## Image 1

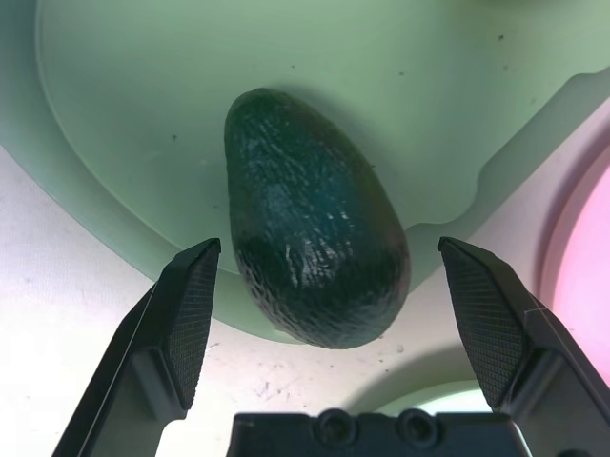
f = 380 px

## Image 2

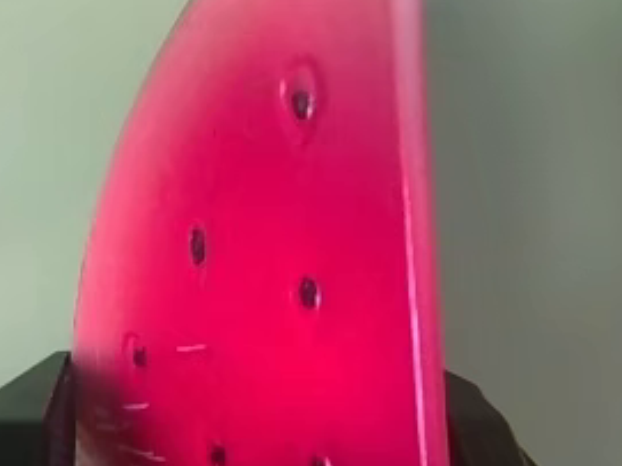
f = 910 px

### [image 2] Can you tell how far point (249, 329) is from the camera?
Roughly 98 millimeters.

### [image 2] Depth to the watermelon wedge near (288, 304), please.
Close to 93 millimeters.

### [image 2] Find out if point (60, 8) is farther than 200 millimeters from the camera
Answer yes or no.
no

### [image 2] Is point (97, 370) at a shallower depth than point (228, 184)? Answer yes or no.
no

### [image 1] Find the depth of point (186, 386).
I'd estimate 86 millimeters.

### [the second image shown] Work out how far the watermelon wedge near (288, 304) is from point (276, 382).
About 9 millimeters.

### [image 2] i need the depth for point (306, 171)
It's 89 millimeters away.

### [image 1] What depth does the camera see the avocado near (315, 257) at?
I'd say 99 millimeters.

